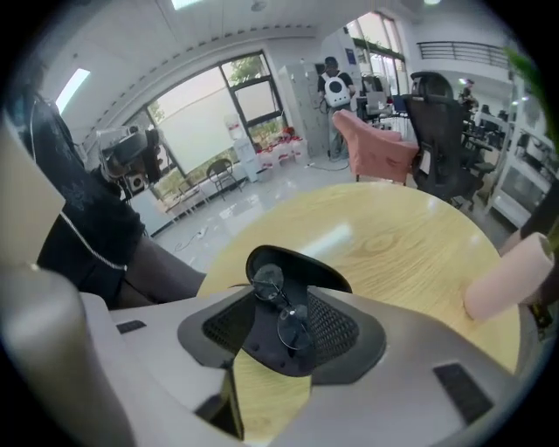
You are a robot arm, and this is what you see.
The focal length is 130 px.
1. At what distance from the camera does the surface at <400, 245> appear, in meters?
0.170 meters
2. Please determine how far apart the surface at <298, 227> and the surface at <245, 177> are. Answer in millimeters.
2625 millimeters
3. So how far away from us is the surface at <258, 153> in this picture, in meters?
2.463 meters
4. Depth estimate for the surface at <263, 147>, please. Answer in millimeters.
2669 millimeters
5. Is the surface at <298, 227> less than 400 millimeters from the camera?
Yes
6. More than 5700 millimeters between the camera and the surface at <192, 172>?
No
